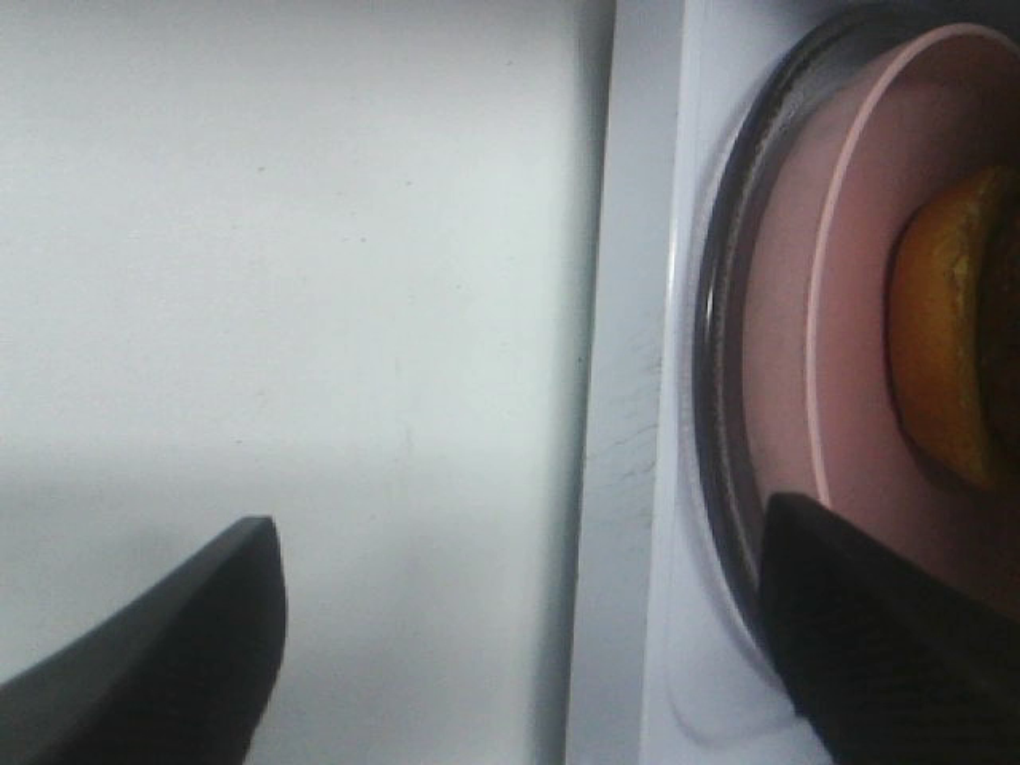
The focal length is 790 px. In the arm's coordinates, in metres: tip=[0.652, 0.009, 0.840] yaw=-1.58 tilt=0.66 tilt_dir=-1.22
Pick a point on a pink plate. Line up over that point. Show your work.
Pink plate: pixel (929, 115)
Where the gripper would land: (276, 434)
Offset right in the picture: about 0.209 m
Offset up in the picture: about 0.089 m
Picture right, in the arm's axes = (cos(yaw), sin(yaw)) = (cos(-1.58), sin(-1.58)) = (-0.009, -1.000)
Picture up, in the arm's axes = (-sin(yaw), cos(yaw)) = (1.000, -0.009)
Move = offset right * picture right + offset up * picture up = 0.209 * (-0.009, -1.000) + 0.089 * (1.000, -0.009) = (0.087, -0.210) m
Goal = tip + move = (0.652, 0.009) + (0.087, -0.210) = (0.739, -0.201) m
Length of the move = sqrt(0.087^2 + (-0.210)^2) = 0.227 m
Lined up before moving (within 0.02 m)? 0.227 >= 0.02, so no
